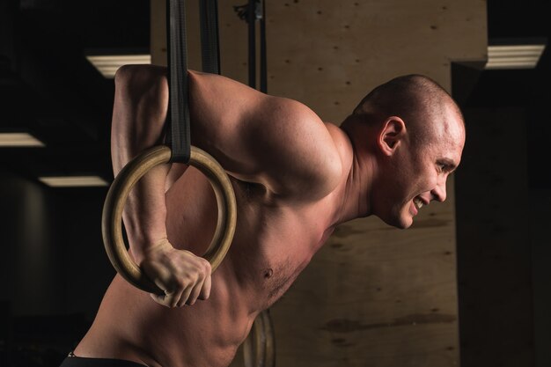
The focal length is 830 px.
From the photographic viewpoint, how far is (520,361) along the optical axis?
227 inches

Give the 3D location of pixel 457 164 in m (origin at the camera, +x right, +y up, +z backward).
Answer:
(0.33, 0.03, -1.49)

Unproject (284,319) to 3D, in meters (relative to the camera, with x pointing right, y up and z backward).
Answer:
(0.03, -0.49, -2.96)

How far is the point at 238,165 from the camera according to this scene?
4.01ft

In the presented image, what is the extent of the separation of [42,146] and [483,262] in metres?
4.66

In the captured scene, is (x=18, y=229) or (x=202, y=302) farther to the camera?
(x=18, y=229)

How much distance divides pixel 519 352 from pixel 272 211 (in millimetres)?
5027

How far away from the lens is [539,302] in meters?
10.4

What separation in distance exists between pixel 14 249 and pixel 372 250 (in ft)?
24.5

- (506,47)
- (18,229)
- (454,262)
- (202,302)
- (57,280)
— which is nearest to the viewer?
(202,302)

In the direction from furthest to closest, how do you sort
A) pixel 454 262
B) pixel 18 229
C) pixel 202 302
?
1. pixel 18 229
2. pixel 454 262
3. pixel 202 302

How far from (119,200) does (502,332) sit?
5.36 m

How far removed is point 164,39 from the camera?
3105mm

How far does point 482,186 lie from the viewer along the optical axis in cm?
615

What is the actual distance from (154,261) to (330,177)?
0.35 metres

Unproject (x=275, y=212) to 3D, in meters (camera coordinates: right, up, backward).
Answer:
(0.00, -0.05, -1.35)

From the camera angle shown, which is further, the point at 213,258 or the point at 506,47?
the point at 506,47

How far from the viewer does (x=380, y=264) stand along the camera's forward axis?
9.84 ft

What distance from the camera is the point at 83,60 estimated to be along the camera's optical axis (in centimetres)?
584

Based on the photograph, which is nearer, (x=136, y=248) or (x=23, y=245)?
(x=136, y=248)

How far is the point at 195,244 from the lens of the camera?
1312mm

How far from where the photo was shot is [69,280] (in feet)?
39.1

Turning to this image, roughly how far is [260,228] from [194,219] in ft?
0.35
